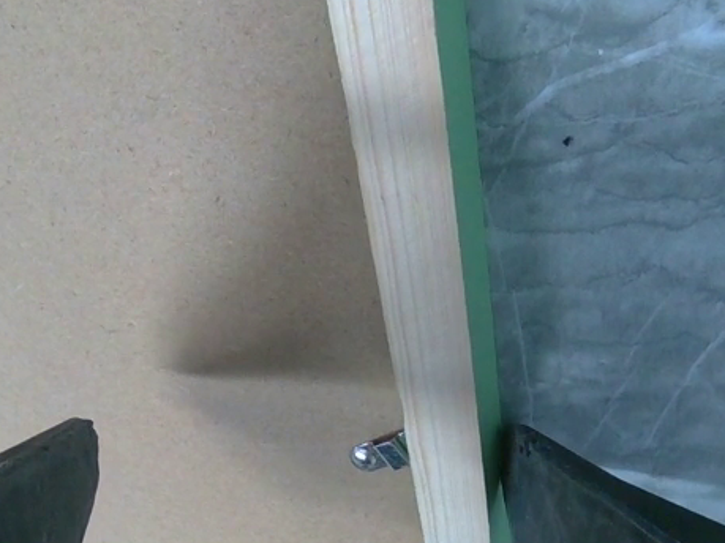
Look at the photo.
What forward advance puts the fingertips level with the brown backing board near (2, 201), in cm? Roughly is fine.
about 5 cm
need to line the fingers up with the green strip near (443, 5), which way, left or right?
right
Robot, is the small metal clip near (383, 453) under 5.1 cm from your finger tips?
yes
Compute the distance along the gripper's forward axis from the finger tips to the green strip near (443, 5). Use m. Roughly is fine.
about 0.02 m
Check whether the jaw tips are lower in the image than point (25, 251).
yes
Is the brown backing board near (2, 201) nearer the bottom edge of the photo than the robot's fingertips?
no
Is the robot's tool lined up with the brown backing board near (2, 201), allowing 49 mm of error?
no
